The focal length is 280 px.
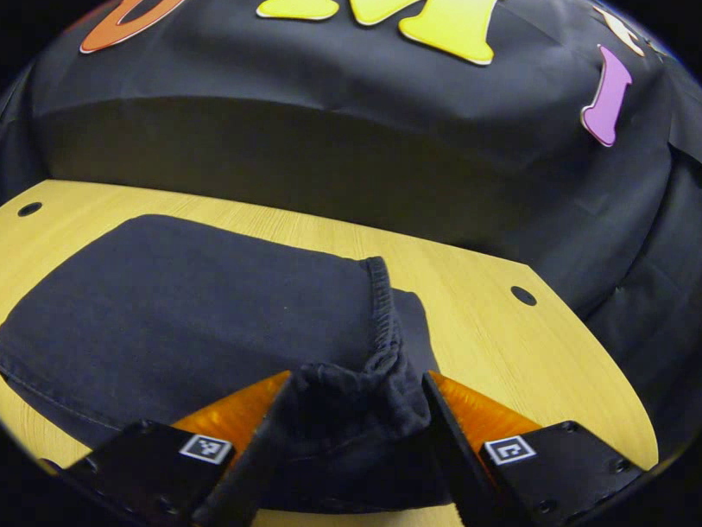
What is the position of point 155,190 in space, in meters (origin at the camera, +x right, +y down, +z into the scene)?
(-0.317, -0.135, 0.351)

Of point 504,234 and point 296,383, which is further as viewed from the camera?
point 504,234

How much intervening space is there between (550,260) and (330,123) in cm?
50.3

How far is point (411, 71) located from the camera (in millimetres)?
280

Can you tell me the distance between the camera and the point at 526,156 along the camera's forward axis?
348mm

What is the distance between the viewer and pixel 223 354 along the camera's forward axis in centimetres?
16.7

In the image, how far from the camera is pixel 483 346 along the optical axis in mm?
262

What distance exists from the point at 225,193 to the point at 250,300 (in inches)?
9.78

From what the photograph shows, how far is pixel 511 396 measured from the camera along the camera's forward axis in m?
0.208

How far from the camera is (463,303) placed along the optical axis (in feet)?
1.051

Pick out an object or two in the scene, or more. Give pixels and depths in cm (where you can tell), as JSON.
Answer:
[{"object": "bunched cuffs", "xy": [355, 404]}, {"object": "folded jeans", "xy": [194, 316], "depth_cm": 18.4}, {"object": "table", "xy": [505, 343]}]

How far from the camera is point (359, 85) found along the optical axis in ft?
0.953

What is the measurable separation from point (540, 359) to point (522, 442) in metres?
0.275

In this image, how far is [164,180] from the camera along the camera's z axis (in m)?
0.346

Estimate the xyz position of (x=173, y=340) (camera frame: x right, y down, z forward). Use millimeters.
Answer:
(-127, 61, 160)

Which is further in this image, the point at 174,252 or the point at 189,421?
the point at 174,252

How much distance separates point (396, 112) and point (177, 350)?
1.268 feet

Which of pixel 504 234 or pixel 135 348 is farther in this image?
pixel 504 234
